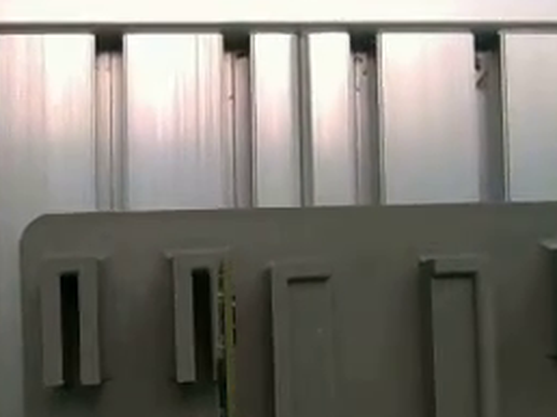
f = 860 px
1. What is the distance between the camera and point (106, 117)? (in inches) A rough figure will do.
Roughly 11 inches.
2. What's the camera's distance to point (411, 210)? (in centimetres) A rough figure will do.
Around 27 centimetres.
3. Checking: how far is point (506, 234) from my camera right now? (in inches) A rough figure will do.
Depth: 11 inches.
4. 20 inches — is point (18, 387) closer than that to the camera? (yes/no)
Yes
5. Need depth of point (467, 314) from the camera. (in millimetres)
It's about 257 millimetres away.
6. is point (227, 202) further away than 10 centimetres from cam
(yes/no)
Yes
